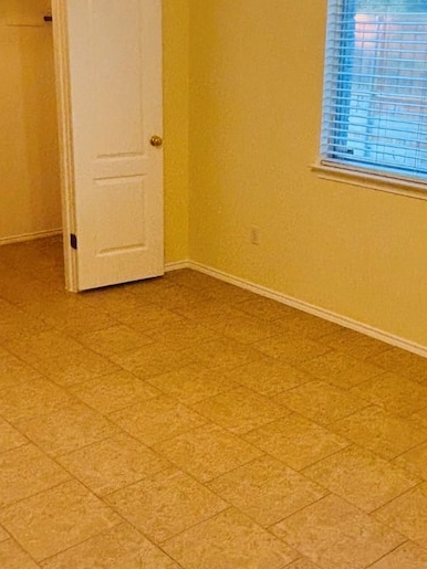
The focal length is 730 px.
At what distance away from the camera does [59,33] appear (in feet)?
13.1

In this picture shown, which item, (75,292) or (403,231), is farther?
(75,292)

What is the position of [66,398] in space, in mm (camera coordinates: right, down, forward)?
(-642, 498, 3208)

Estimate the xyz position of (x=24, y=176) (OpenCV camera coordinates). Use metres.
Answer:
(-1.41, -0.81, 5.41)

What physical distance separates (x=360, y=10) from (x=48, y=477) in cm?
264

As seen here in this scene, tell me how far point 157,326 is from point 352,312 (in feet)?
3.50

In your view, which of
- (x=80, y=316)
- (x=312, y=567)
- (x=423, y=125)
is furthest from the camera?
(x=80, y=316)

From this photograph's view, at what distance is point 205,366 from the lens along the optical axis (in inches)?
139

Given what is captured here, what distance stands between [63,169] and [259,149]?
45.7 inches

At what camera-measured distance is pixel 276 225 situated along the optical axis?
14.0 ft

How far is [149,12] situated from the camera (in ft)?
13.7

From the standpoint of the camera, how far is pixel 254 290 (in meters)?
4.53

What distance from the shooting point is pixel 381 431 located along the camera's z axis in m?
2.97

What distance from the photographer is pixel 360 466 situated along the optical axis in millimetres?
2740

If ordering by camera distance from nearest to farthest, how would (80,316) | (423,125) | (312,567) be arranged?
(312,567), (423,125), (80,316)

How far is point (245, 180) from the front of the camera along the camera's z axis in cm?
441

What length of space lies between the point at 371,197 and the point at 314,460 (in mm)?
1500

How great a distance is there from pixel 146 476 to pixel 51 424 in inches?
21.7

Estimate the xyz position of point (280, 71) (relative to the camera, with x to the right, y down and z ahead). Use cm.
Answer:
(37, -119, 400)

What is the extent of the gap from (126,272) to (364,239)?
156 centimetres

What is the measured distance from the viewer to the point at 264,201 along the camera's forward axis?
4317mm

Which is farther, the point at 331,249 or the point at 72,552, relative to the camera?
the point at 331,249
